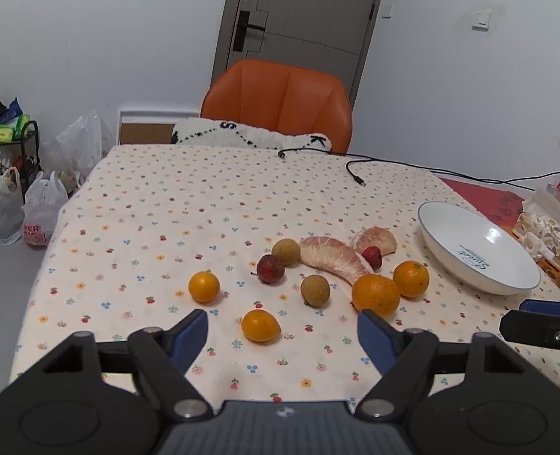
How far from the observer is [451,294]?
325 millimetres

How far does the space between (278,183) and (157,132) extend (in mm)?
1339

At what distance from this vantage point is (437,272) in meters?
0.360

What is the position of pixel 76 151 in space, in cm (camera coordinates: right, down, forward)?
(-99.6, -38.0, 130.2)

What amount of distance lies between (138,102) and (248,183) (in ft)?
4.714

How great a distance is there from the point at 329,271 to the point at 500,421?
275 millimetres

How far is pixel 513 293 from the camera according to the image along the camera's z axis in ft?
0.988

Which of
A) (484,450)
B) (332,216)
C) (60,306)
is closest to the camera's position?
(484,450)

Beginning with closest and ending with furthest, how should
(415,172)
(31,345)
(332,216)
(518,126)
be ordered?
(31,345)
(332,216)
(415,172)
(518,126)

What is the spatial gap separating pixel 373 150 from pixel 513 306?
151.9cm

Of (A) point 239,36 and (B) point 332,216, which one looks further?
(A) point 239,36

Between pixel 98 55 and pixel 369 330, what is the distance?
1823mm

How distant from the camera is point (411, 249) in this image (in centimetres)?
39.3

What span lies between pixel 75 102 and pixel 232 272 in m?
1.711

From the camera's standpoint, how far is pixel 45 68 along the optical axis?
1.219 metres

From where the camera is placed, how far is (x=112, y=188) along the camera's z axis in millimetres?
380

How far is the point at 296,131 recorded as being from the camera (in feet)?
3.342

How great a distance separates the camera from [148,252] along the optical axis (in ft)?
0.953

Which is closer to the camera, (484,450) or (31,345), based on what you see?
(484,450)

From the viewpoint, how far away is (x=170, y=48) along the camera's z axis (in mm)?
1433

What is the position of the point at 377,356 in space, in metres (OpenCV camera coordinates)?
(0.038, 0.050, 0.114)

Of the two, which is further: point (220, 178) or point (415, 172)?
point (415, 172)

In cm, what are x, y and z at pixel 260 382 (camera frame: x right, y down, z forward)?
(-1.4, 10.5, 20.0)
